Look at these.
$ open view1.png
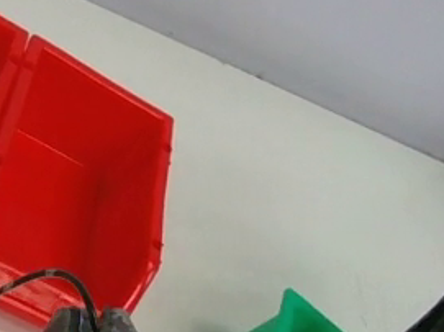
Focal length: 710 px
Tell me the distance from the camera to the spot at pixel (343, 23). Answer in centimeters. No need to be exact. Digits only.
80
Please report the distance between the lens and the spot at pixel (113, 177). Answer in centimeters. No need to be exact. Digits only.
53
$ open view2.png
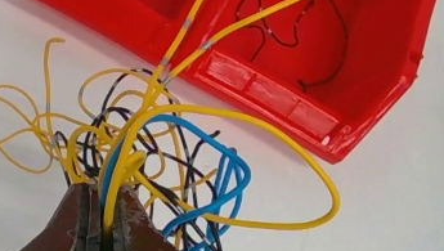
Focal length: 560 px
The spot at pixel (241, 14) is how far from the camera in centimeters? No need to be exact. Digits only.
40
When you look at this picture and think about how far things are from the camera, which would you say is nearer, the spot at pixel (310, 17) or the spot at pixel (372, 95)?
spot at pixel (372, 95)
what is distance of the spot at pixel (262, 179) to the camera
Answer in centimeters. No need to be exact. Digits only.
37
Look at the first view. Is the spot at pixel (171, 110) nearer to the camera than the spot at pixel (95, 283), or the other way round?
spot at pixel (95, 283)
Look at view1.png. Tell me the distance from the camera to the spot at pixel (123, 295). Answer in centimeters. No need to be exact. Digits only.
43
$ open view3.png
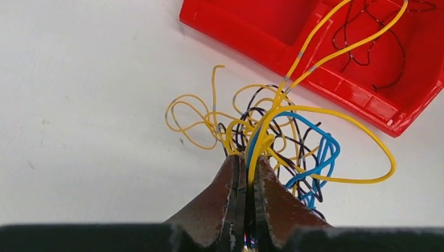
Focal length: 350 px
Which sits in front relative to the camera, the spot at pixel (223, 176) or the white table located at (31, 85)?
spot at pixel (223, 176)
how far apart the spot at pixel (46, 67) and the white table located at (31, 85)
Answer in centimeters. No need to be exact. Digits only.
2
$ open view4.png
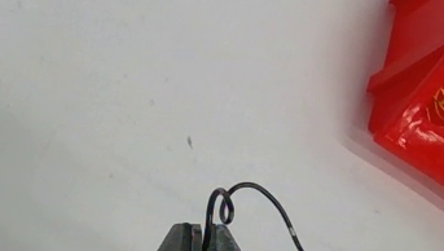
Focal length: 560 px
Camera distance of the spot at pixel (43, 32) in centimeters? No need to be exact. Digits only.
29
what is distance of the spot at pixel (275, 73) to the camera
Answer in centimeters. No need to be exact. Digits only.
36
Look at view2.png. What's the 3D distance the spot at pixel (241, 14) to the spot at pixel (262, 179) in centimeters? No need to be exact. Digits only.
12
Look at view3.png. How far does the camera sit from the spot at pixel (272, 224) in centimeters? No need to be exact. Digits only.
8
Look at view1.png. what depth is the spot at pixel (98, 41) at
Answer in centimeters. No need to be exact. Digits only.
66
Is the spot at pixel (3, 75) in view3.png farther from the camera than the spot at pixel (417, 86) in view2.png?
nope
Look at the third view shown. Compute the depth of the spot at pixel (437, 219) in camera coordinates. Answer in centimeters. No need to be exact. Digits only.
33
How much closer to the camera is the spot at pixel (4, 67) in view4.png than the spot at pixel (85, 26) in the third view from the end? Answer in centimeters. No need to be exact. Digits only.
8
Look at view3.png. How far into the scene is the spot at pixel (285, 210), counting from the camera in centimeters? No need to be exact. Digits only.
9
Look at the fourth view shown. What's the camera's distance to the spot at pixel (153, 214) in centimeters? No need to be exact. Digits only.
28
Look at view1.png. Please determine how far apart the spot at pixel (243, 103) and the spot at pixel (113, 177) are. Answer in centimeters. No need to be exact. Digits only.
26
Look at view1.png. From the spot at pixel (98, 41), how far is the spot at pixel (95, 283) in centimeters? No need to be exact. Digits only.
28
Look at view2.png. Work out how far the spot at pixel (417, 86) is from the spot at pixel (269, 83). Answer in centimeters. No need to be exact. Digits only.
15
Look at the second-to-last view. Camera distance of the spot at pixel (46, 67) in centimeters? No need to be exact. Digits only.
34
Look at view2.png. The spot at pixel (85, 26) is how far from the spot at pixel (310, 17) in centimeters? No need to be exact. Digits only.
16
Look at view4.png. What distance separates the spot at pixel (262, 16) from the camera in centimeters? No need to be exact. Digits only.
37
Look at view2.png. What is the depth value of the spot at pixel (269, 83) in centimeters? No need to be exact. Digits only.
34
